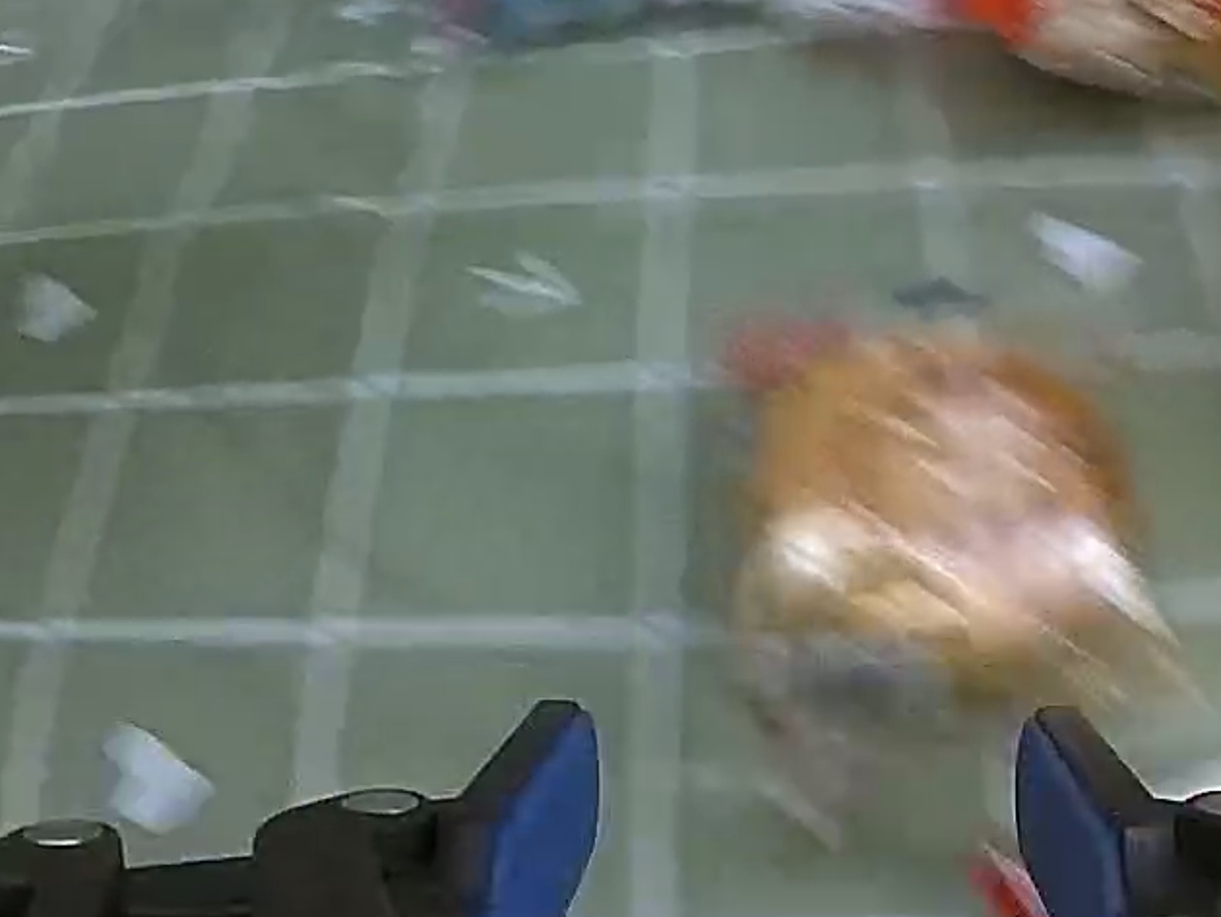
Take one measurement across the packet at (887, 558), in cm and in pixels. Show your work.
Real span ≈ 5.9 cm
Edges: (732, 598), (1130, 496)
Span in the image = √((1130 − 732)² + (598 − 496)²) = 411 px
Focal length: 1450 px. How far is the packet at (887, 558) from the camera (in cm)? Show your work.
Distance from the camera = focal length × real span / span in the image = 1450 × 5.9 / 411 = 20.8 cm
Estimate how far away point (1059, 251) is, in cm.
26.1
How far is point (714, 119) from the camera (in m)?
0.286
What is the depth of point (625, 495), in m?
0.229
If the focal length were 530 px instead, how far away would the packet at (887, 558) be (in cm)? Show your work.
Distance from the camera = focal length × real span / span in the image = 530 × 5.9 / 411 = 7.6 cm
